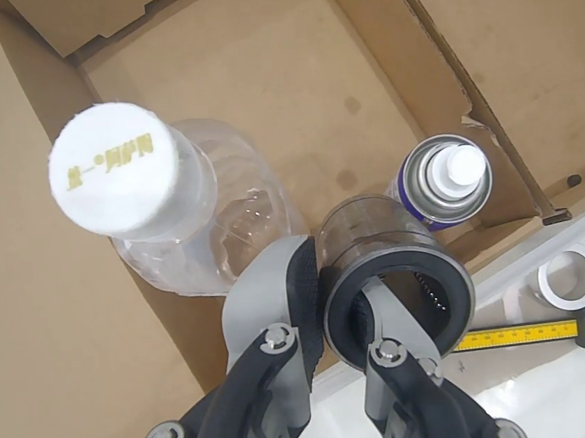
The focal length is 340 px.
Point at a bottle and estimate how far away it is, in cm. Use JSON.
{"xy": [186, 200], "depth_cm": 7.8}
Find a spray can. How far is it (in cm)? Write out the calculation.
Pixel: (443, 182)
Endpoints: (410, 152), (479, 209)
Span in the image = sqrt((479 - 410)^2 + (209 - 152)^2) = 89 px
Real span ≈ 4.3 cm
Depth = focal length * real span / span in the image = 340 * 4.3 / 89 = 16.4 cm
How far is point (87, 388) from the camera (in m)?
0.208
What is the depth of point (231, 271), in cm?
11.7
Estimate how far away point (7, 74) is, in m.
0.193
